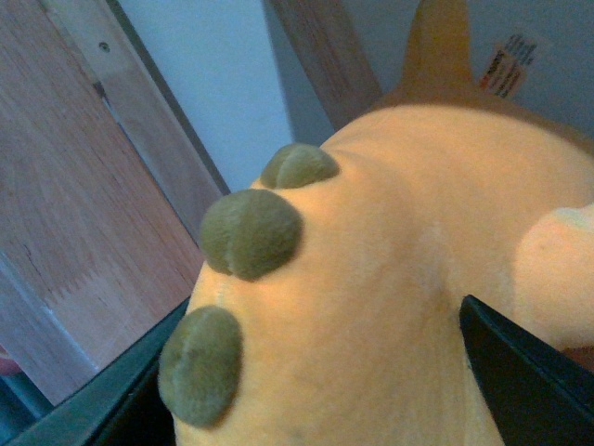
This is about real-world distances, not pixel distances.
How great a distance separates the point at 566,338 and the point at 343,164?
8.2 cm

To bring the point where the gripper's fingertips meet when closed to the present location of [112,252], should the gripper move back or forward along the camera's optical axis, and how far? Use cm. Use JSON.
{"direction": "forward", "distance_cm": 5.7}

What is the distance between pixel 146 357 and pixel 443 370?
0.219 ft

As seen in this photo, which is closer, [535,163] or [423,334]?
[423,334]

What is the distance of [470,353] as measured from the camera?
0.298ft

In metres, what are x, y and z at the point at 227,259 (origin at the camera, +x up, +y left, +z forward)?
(-0.006, 0.013, 0.068)

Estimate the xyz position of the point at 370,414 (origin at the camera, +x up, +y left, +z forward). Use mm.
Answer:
(-36, -14, 70)

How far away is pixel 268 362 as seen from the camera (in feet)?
0.211

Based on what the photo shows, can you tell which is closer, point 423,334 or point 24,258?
point 423,334

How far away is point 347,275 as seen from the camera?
7.4 centimetres

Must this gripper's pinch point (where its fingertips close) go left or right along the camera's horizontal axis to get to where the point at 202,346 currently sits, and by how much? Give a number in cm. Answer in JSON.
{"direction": "left", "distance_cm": 2.4}

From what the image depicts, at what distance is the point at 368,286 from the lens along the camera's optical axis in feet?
0.250

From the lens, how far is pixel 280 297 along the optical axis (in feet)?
0.223

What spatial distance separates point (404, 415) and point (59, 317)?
131mm

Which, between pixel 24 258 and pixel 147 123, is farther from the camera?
pixel 147 123

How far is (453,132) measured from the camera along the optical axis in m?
0.130

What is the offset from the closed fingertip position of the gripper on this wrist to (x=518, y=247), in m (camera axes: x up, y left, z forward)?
(0.016, -0.060, 0.012)

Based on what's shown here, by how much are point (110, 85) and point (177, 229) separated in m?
0.346

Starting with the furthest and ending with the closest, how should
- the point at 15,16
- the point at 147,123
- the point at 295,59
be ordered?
the point at 147,123
the point at 295,59
the point at 15,16

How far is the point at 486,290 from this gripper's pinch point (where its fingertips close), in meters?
0.045

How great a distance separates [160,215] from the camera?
0.173 metres

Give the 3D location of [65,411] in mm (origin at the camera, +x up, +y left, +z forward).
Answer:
(-30, 38, 60)

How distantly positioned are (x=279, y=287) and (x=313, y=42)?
255 millimetres

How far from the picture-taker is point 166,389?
6.3 cm

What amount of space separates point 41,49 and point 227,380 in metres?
0.158

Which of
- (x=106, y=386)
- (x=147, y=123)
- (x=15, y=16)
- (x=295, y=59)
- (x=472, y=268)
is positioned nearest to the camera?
(x=106, y=386)

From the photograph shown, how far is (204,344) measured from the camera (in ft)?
0.207
